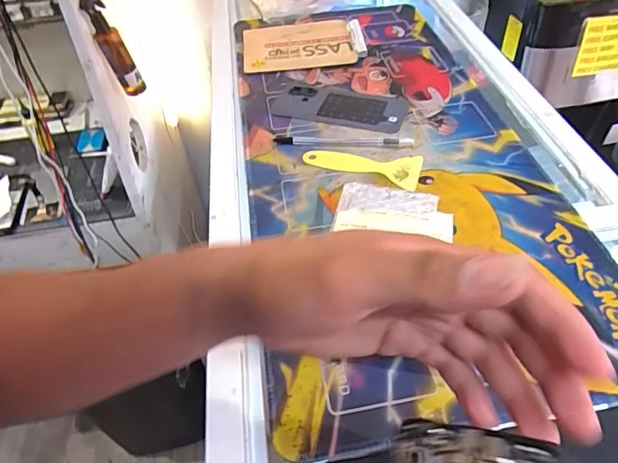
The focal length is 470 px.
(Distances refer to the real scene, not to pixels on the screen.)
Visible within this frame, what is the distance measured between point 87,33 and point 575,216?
730mm

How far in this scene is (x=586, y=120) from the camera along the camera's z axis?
103.1 centimetres

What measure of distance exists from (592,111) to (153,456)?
1.434 meters

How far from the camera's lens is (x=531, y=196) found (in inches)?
17.51

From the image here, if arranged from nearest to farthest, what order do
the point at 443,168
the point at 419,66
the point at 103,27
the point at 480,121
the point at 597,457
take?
1. the point at 597,457
2. the point at 443,168
3. the point at 480,121
4. the point at 419,66
5. the point at 103,27

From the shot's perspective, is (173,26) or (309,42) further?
(173,26)

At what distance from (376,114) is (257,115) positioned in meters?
0.148

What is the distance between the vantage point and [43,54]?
41.49 inches

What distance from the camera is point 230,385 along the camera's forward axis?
13.40 inches

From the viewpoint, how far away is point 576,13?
0.841m

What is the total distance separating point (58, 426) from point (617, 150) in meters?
1.782

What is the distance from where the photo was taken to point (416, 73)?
24.23 inches

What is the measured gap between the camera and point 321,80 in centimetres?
62.8

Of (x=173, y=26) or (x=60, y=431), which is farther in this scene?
(x=60, y=431)

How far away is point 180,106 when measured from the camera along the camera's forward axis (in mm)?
1280

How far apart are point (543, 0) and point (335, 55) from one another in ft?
1.597

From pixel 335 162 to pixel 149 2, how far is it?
89.3 cm

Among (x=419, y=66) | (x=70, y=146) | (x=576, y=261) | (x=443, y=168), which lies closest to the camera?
(x=576, y=261)

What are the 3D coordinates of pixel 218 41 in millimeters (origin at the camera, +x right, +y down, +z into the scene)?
(-215, -458, 1144)

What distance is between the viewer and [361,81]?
622 millimetres

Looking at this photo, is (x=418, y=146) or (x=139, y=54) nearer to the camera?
(x=418, y=146)

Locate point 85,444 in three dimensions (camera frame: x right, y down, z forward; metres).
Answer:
(-0.629, 0.604, 1.364)

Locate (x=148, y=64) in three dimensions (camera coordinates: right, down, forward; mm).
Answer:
(-421, -439, 1262)
